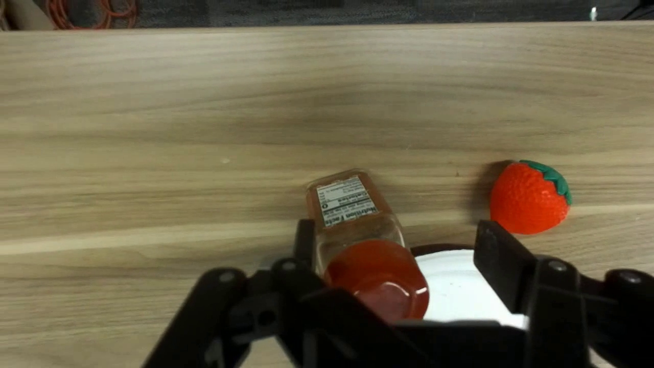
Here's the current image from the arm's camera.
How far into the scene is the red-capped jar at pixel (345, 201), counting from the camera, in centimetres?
19.7 cm
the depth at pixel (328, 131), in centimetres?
23.3 cm
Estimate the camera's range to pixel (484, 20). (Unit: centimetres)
124.8 cm
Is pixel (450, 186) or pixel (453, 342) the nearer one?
pixel (453, 342)
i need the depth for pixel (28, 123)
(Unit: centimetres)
21.3 cm
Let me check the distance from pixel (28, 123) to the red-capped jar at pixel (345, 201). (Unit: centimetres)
18.5 cm
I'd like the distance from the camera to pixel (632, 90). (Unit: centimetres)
24.4 cm
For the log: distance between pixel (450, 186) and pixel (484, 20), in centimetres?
121.6 cm
